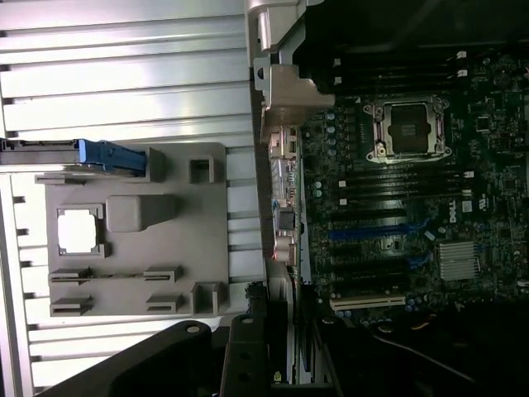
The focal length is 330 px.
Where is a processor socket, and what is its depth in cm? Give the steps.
Location: (408, 124)
Endpoints: (374, 131), (444, 128)
Apparent size = sqrt((444 - 374)^2 + (131 - 128)^2) = 70 px
Actual size ≈ 8.3 cm
Distance = focal length * actual size / apparent size = 330 * 8.3 / 70 = 39.1 cm
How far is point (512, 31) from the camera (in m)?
0.35
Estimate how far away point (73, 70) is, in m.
0.39
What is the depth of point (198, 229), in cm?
39.5
